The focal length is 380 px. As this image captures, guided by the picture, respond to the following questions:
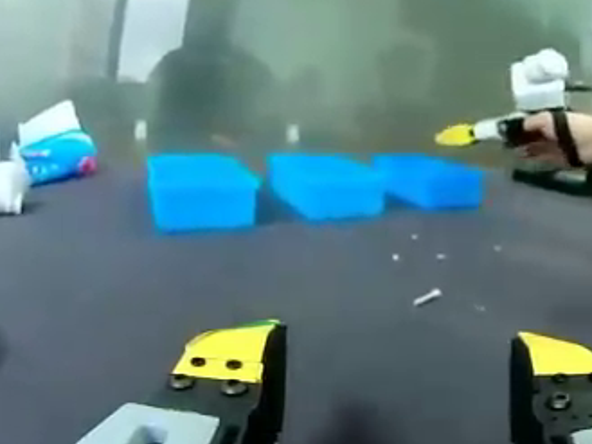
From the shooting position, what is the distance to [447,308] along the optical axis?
26.6 cm

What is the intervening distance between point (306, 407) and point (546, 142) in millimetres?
418

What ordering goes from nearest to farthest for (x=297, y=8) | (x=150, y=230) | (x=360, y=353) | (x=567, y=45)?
(x=360, y=353) → (x=150, y=230) → (x=297, y=8) → (x=567, y=45)

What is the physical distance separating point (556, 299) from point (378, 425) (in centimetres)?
21.0

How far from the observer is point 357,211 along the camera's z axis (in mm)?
475

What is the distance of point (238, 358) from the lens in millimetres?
95

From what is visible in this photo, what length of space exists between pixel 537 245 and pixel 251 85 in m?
0.546

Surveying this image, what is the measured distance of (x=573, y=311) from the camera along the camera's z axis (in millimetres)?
243

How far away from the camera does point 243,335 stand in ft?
0.345

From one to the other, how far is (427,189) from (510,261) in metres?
0.190

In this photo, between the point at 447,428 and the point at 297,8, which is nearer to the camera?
the point at 447,428

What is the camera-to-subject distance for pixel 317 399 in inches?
7.19

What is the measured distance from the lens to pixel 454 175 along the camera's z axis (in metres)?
0.509

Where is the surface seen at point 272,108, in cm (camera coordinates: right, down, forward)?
(-5.0, -21.0, 70.1)

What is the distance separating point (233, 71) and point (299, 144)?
197 mm

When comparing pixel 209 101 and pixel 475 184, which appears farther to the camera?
pixel 209 101

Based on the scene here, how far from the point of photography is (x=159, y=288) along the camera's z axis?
0.280 metres

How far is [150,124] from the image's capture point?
63.3 cm

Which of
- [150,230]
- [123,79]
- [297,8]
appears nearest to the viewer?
[150,230]

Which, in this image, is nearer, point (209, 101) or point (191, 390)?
point (191, 390)

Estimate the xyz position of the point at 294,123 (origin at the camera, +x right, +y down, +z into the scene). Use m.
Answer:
(-0.007, -0.190, 0.726)

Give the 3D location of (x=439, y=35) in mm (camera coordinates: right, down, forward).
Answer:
(319, -436, 762)

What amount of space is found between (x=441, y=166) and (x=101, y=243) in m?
0.544
